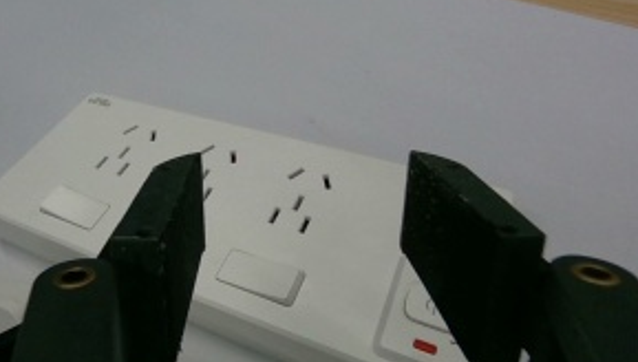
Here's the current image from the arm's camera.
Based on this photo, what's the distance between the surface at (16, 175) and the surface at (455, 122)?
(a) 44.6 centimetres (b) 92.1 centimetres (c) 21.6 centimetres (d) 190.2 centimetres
(c)

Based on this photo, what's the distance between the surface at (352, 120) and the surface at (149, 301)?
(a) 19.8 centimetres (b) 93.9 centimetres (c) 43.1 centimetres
(a)

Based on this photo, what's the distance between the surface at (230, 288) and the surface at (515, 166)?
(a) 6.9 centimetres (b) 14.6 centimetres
(b)

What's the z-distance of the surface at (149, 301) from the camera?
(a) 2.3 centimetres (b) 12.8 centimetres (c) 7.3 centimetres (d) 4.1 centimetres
(c)

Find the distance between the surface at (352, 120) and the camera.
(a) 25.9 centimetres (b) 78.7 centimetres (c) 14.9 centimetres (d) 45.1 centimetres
(a)

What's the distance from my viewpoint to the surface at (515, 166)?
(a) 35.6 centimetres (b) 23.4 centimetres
(b)

